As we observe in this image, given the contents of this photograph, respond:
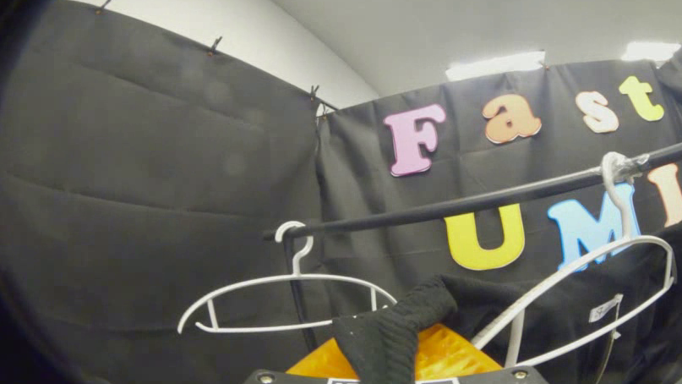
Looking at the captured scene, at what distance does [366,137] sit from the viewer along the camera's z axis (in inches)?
50.70

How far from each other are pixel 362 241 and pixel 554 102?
1112mm

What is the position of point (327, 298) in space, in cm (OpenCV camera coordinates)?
(-7.3, 50.5, 105.1)

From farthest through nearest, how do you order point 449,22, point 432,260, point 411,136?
point 449,22, point 411,136, point 432,260

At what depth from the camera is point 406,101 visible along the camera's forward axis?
125.6cm

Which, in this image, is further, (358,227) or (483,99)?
(483,99)

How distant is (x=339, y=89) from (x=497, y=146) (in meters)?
1.85

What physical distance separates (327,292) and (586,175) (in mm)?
1062

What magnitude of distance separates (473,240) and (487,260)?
0.325 feet

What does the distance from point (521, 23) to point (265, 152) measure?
102.83 inches

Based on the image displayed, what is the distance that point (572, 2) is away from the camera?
108.4cm

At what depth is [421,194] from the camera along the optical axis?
3.529 ft

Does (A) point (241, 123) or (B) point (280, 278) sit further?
(A) point (241, 123)

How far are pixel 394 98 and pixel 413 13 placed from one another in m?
1.56

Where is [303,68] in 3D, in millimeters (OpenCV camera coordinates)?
(-355, -1161, 2044)

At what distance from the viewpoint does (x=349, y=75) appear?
274.0cm

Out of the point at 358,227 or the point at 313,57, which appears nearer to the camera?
the point at 358,227

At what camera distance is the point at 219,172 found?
0.86m

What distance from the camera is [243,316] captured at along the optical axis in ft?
2.41

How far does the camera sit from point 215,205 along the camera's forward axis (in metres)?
0.80

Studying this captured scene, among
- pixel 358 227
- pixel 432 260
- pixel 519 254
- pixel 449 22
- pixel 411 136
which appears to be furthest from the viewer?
pixel 449 22

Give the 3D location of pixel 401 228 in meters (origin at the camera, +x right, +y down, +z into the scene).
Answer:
(0.234, 0.168, 1.045)

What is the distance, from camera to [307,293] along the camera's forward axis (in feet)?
3.22
